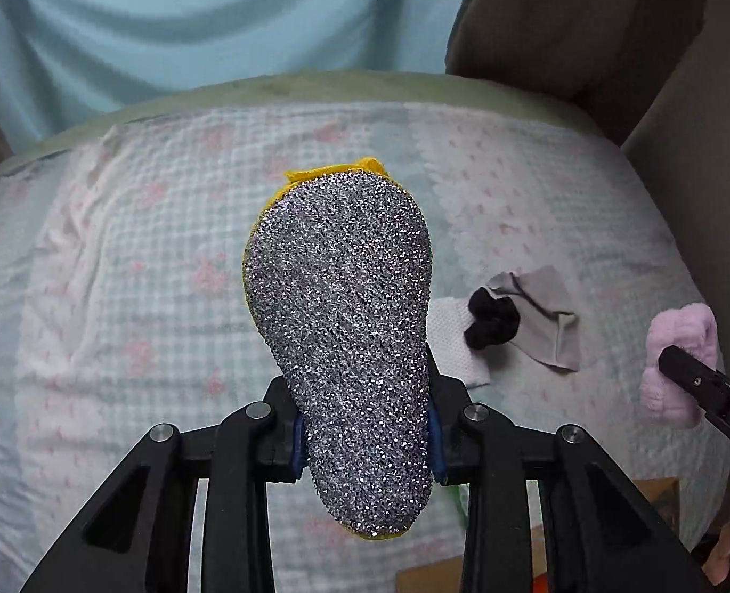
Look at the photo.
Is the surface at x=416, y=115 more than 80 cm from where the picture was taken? nope
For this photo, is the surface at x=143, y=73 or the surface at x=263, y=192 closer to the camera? the surface at x=263, y=192
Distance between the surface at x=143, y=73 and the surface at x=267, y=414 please about 83.3 cm
